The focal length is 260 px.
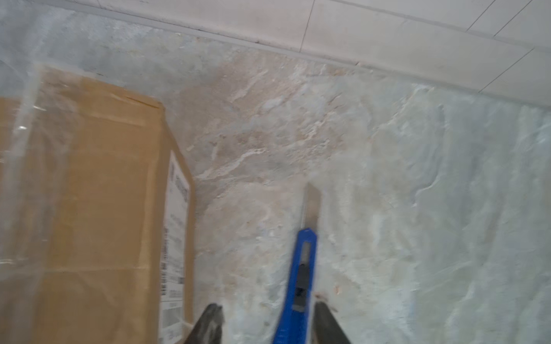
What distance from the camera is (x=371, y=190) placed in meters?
0.35

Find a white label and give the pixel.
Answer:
(178, 242)

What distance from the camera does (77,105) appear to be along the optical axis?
0.15 m

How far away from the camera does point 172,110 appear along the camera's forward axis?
343 millimetres

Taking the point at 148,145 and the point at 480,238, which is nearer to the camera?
the point at 148,145

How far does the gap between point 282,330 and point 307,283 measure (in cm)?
5.0

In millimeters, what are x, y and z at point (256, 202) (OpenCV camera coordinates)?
(-25, 35, 319)

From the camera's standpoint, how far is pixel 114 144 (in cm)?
15.2

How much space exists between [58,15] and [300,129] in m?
0.39

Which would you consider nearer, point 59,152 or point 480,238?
point 59,152

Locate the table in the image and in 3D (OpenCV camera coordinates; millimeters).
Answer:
(425, 202), at (195, 38, 353)

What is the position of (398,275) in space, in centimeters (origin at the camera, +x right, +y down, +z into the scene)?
(14.5, 11.5, 31.6)

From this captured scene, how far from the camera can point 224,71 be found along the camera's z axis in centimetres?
37.7

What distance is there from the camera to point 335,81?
40.0 centimetres

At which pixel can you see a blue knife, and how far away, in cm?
(298, 273), 28.6 cm

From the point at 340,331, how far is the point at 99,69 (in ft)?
1.38

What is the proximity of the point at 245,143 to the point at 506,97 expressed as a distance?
450mm

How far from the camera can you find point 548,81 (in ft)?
1.39

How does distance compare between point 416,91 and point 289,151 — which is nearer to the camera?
point 289,151

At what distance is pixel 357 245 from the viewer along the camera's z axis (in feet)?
1.05
